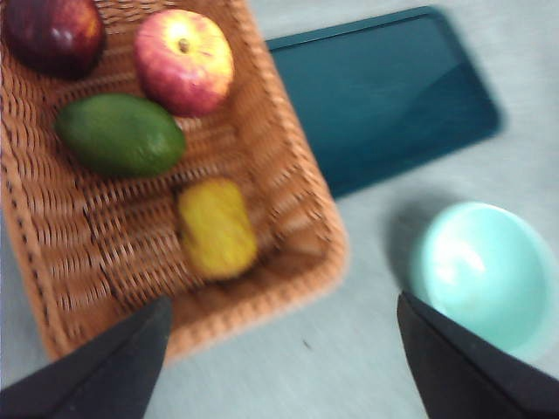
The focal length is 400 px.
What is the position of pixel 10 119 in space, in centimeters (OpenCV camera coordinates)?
(-17.3, -5.7, 25.0)

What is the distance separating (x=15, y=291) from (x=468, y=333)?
295 millimetres

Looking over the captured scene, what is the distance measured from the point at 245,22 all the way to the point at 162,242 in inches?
7.06

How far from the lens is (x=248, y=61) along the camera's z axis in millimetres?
304

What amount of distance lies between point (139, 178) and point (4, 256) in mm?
109

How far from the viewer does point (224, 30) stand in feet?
1.026

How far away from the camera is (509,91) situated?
44.6cm

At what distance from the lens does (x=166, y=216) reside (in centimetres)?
30.6

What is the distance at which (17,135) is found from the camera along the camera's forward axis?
250 millimetres

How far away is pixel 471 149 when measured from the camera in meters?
0.411

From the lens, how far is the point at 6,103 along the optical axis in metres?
0.251

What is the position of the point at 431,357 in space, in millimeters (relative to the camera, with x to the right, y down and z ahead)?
(36, 37, 99)

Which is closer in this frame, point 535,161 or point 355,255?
point 355,255

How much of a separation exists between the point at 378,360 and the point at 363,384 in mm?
23

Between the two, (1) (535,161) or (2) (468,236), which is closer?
(2) (468,236)

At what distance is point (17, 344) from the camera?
0.268m

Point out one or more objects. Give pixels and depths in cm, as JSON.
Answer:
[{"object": "desk", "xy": [349, 350], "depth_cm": 32.7}, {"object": "brownish-yellow fruit", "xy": [217, 229], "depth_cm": 27.3}, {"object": "red-and-yellow apple", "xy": [184, 61], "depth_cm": 26.7}, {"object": "dark red fruit", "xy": [52, 33], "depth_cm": 26.2}, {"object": "teal bowl", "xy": [489, 275], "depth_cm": 37.8}, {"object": "wicker basket", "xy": [297, 271], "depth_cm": 27.5}]

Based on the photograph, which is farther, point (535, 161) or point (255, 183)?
point (535, 161)
